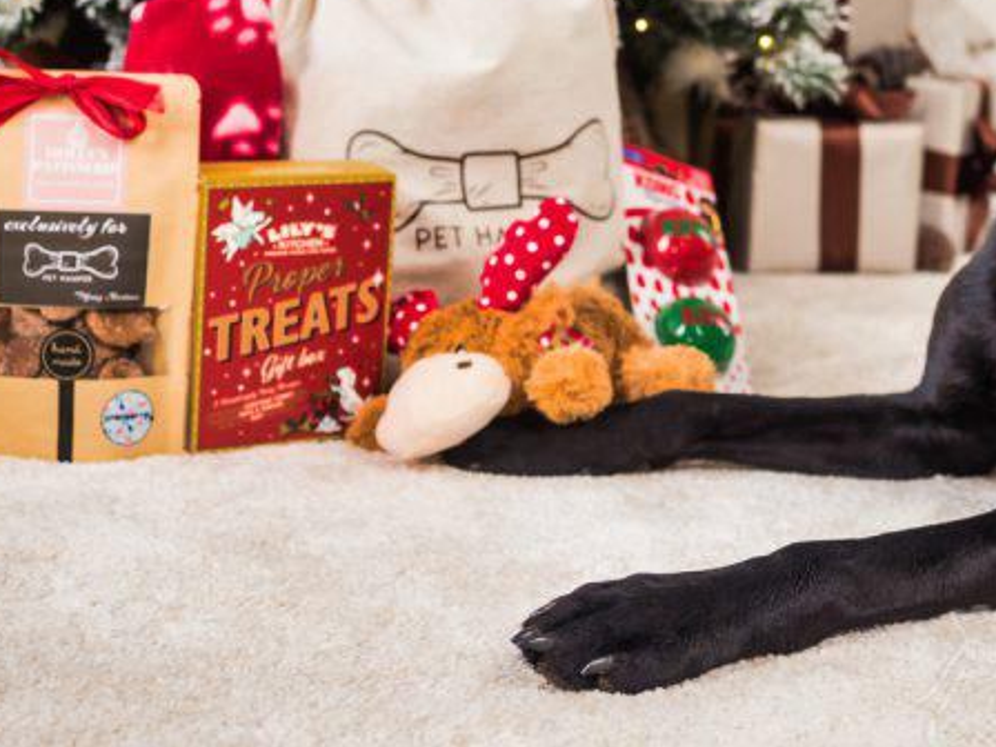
the wrapped gift box at (x=821, y=194)_width (feet): 0.7
the red treat gift box at (x=287, y=299) width (feet): 0.4
nearer item, the red ribbon bow vs the wrapped gift box at (x=821, y=194): red ribbon bow
the brown paper treat bag depth (from camera) (feet): 4.2
length (the red treat gift box at (x=287, y=299)) (feet): 0.6
